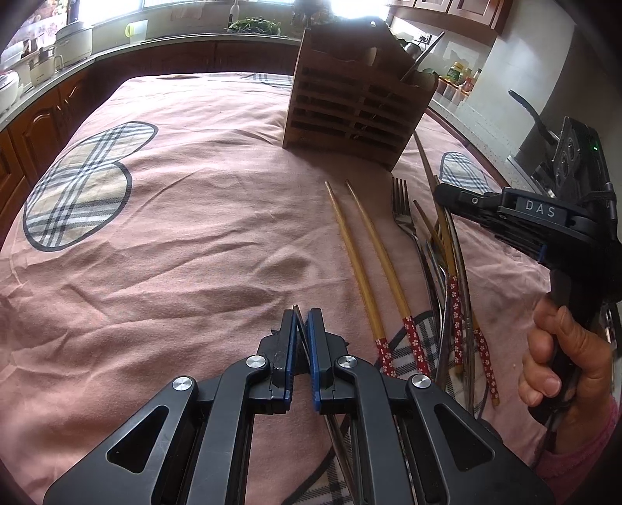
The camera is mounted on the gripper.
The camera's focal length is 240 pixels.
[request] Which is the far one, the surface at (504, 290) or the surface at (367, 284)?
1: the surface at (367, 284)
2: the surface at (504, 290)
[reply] 2
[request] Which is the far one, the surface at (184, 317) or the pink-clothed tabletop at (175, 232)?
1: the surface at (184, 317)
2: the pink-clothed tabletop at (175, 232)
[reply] 2
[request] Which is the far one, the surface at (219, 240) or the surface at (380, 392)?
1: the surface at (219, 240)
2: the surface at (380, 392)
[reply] 1
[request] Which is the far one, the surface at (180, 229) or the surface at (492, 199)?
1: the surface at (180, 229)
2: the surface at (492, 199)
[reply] 1
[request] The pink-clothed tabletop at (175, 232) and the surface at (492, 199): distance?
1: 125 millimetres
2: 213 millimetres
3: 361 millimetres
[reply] 2
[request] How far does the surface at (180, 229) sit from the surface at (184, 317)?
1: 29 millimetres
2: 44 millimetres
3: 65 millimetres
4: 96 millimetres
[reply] 3
